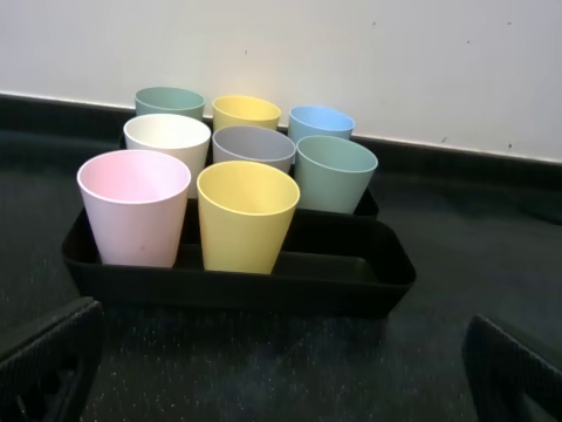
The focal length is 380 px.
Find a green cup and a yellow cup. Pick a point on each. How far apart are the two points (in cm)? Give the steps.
Green cup: pixel (336, 156), depth: about 37.8 cm
Yellow cup: pixel (247, 197), depth: about 30.4 cm
Offset in the image plane: about 9.6 cm
Depth offset = 37.8 - 30.4 = 7.4 cm
Total distance = sqrt(offset in the image plane^2 + depth offset^2) = sqrt(9.6^2 + 7.4^2) = 12.1 cm
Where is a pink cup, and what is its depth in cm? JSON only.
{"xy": [134, 181], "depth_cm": 29.2}
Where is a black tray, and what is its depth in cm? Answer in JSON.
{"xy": [347, 247], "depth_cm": 35.2}
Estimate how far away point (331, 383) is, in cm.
24.8
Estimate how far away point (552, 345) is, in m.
0.31
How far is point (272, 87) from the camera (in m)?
0.46
